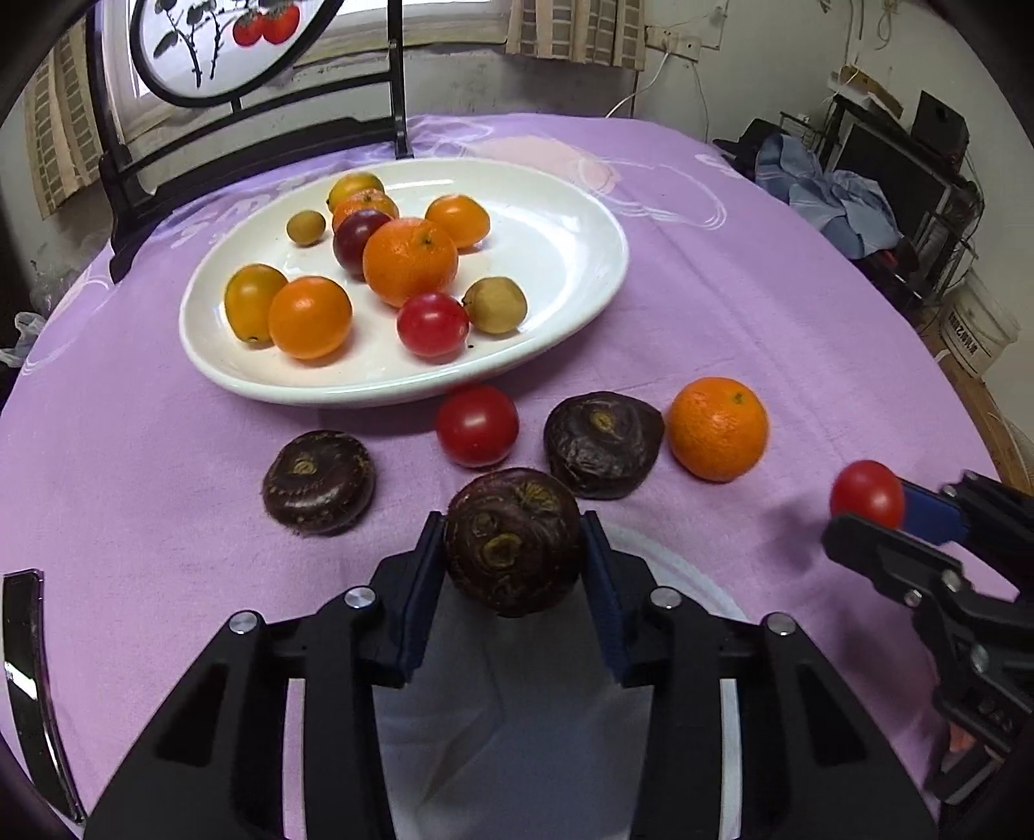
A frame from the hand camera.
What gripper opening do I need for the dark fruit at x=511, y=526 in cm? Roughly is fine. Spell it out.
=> four centimetres
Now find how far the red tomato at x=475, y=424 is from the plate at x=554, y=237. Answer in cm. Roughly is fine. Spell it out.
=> sixteen centimetres
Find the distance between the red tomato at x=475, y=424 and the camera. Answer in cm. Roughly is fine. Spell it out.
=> thirteen centimetres
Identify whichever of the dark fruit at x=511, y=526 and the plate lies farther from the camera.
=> the plate
